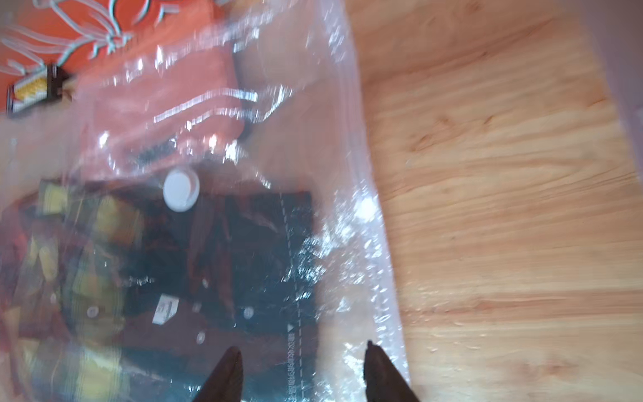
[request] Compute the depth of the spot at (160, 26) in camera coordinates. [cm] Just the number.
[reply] 38.2
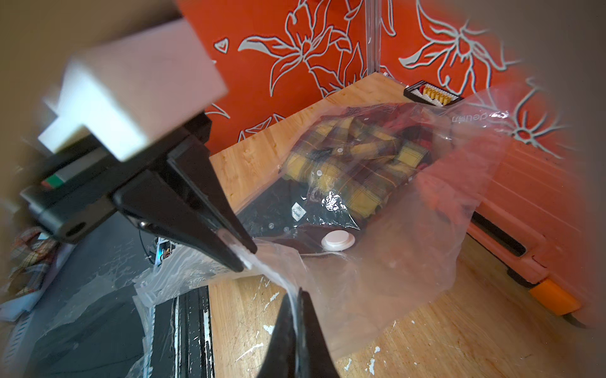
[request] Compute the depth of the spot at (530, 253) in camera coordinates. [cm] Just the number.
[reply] 28.5
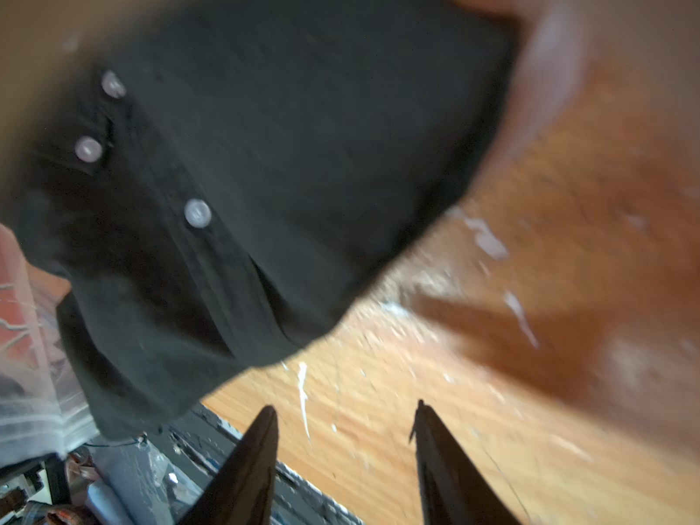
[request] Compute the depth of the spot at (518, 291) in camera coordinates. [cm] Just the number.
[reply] 9.7
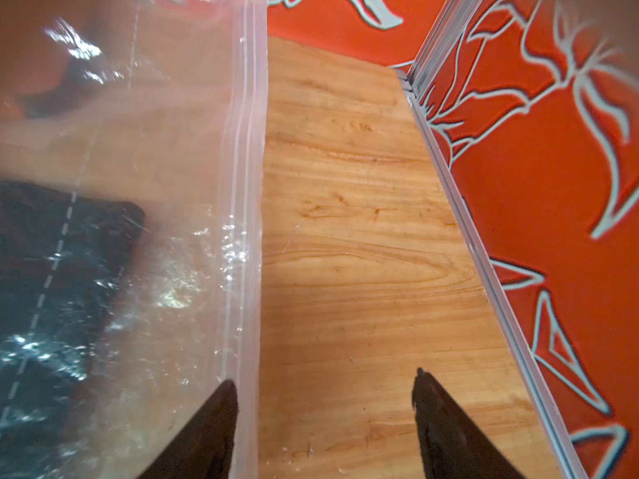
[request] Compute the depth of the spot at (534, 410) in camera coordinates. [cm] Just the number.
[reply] 22.5
